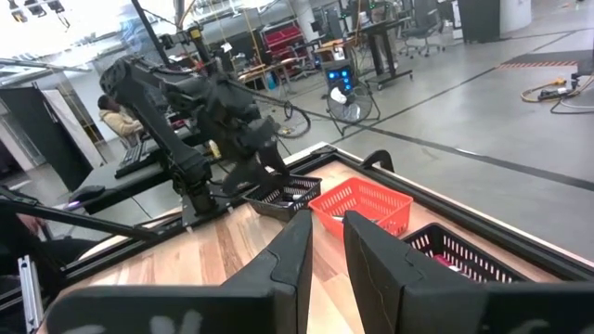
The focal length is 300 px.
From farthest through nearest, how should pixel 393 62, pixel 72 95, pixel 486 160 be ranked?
pixel 393 62 > pixel 72 95 > pixel 486 160

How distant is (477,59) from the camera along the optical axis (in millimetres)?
4602

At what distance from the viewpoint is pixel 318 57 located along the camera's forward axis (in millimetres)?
4702

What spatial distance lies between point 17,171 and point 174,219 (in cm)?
405.6

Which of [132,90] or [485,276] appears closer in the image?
[485,276]

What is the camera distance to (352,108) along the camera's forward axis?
3.637 m

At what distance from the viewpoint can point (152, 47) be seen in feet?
3.457

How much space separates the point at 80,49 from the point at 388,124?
4225mm

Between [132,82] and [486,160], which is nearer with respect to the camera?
[132,82]

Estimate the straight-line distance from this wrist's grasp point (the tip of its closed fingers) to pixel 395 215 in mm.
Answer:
375

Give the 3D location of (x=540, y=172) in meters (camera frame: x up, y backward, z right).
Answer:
(-0.023, -1.859, 1.519)

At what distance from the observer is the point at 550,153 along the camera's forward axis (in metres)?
1.998

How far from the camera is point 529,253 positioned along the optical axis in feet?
1.177

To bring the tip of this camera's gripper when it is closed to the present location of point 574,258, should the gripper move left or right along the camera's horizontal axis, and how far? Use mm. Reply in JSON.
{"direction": "right", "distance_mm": 298}

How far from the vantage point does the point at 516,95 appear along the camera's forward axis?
3021 mm

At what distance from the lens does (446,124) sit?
290.0 centimetres

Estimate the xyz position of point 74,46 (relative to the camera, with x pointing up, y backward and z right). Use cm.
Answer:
(165.7, -405.8, -303.1)

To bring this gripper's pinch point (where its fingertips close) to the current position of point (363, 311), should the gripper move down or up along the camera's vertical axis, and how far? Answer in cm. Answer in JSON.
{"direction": "down", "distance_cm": 2.2}

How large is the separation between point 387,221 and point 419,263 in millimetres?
397

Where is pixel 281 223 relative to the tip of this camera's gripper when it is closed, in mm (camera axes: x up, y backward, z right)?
(-95, -517, -43)

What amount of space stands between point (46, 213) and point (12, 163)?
4010mm

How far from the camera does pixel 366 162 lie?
2.271 ft

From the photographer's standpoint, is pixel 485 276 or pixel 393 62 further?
pixel 393 62

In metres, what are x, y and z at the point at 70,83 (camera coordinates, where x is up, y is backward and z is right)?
(1.178, -4.108, -3.133)

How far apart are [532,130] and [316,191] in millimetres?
2489

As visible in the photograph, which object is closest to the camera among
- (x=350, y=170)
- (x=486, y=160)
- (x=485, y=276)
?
(x=485, y=276)

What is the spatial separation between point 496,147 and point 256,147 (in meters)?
2.333
